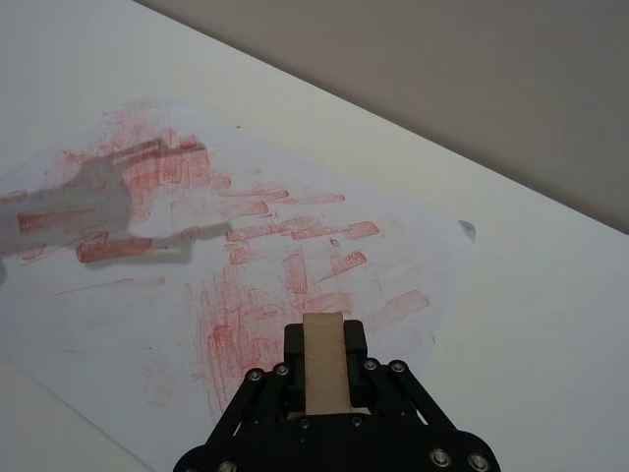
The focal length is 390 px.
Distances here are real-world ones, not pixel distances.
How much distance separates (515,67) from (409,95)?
84 millimetres

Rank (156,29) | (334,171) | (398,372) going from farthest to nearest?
(156,29)
(334,171)
(398,372)

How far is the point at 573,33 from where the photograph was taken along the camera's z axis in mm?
239

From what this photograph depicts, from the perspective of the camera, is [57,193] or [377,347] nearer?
[377,347]

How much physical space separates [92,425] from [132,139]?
0.19m

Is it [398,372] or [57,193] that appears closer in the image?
[398,372]

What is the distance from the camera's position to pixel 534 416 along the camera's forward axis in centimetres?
18.7

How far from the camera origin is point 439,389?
192mm

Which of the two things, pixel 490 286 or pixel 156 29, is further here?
pixel 156 29

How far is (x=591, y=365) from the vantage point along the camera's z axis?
0.20 meters

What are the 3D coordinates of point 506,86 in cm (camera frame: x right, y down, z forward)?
(13.8, -10.9, 27.8)

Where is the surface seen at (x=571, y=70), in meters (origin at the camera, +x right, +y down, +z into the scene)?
(0.167, -0.108, 0.250)

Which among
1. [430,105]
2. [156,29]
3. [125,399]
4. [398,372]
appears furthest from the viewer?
[156,29]

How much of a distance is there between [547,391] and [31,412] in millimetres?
256

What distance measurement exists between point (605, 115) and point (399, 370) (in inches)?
9.22

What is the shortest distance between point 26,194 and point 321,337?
0.23 meters

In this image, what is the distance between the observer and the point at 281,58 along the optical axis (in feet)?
1.22

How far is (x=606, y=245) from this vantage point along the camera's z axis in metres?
0.25

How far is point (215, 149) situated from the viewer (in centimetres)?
27.4

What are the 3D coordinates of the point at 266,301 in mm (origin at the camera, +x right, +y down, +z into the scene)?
(-27, 36, 213)

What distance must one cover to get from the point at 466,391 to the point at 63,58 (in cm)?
39.4

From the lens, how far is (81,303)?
8.35 inches

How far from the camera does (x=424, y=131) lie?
333mm
